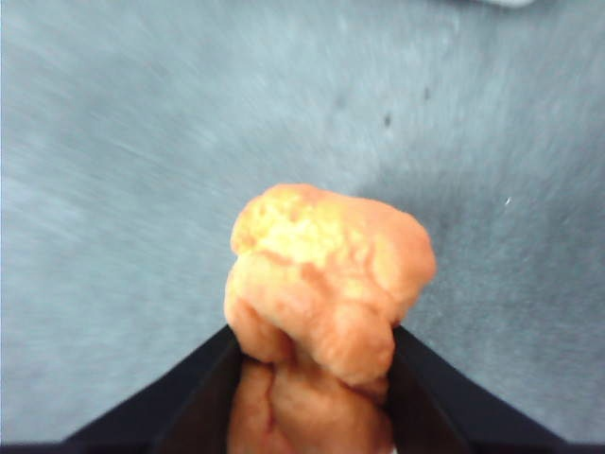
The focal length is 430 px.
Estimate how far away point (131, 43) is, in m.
0.229
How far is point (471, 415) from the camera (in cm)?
7.3
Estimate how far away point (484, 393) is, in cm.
8.0
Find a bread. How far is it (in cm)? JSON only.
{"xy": [322, 275], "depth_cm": 9.2}
